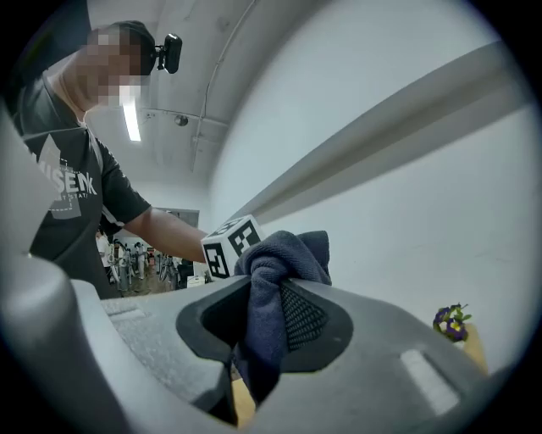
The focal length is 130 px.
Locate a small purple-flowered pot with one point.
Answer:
[450,323]

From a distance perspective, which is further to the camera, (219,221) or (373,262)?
(219,221)

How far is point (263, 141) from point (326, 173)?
466mm

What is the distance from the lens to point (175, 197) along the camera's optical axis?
2.427 m

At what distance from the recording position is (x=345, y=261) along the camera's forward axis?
1.538ft

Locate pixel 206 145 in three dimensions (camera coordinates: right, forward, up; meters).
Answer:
(-1.165, 2.024, 1.284)

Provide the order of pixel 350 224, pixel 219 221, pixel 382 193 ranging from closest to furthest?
pixel 382 193
pixel 350 224
pixel 219 221

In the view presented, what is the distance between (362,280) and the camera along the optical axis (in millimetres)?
401

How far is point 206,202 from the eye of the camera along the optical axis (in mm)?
2689

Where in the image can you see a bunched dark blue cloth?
(274, 279)

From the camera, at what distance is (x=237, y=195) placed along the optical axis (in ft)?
3.587

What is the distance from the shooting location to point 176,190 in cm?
246.3

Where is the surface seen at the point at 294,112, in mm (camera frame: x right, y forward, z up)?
(121, 530, 515)

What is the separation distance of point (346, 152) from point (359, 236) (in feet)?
1.145

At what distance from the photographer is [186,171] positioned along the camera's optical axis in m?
2.615

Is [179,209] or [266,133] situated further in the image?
[179,209]

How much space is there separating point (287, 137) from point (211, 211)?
2.073 m

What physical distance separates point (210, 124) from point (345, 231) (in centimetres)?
226.9

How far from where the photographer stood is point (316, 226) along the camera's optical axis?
606 millimetres
